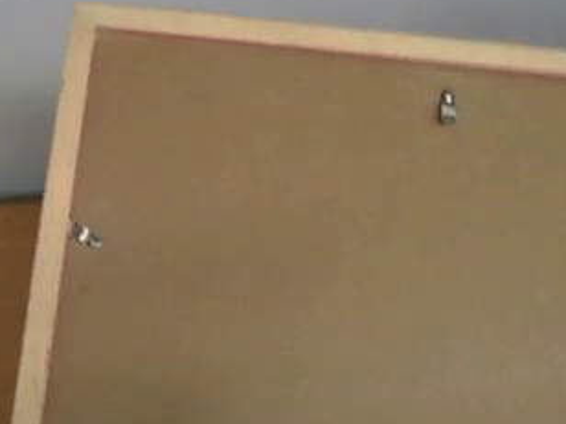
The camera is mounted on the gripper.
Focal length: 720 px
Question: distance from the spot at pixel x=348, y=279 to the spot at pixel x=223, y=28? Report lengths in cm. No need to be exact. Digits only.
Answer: 15

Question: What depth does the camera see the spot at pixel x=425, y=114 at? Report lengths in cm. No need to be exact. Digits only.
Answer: 40

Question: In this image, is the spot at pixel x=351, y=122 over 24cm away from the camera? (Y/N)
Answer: Y

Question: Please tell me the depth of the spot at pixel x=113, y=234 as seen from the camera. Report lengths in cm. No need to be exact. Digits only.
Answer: 35

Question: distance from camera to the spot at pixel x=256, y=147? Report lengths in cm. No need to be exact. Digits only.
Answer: 38

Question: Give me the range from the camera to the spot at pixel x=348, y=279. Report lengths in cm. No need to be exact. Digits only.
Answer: 37

